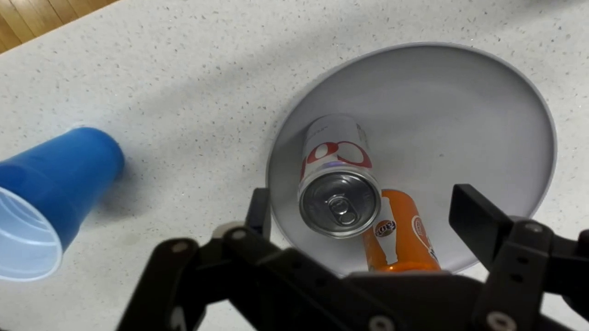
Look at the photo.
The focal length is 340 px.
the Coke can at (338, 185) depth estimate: 22cm.
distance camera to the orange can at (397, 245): 27cm.
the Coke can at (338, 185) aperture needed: 5cm.
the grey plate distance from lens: 29cm.
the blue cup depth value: 25cm.
